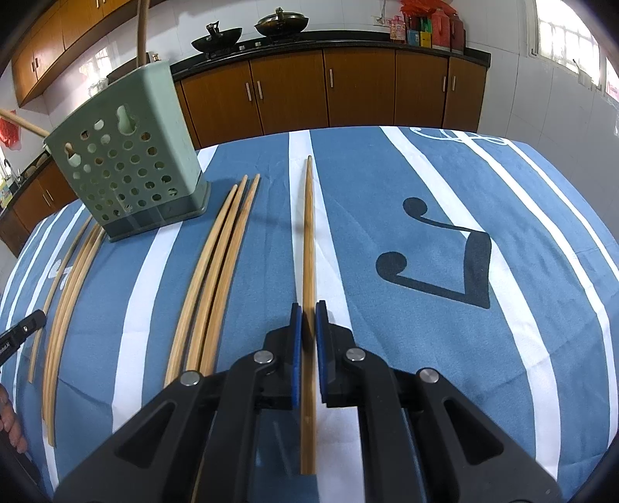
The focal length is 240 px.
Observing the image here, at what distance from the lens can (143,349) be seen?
0.395 feet

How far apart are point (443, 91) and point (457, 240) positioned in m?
1.559

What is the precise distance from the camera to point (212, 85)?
0.941 metres

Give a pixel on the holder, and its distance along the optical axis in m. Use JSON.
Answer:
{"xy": [128, 163], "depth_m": 0.144}

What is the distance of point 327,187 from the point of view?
0.210 m

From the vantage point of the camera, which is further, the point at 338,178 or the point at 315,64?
the point at 315,64

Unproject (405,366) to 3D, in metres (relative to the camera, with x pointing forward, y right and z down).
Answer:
(0.106, 0.050, 0.059)

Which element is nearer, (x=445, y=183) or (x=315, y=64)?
(x=445, y=183)

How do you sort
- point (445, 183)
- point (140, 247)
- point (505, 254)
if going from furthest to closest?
1. point (445, 183)
2. point (140, 247)
3. point (505, 254)

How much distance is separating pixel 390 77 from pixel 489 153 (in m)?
1.162

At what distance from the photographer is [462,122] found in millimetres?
1241

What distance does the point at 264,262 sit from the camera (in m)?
0.159

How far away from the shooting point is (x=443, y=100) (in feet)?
3.678

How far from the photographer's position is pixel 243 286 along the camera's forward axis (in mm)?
148

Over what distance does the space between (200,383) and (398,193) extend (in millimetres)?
201

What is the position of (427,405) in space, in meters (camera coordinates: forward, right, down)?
(0.051, 0.034, 0.044)

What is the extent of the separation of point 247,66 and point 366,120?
751 mm

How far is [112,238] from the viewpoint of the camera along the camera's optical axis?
0.194m
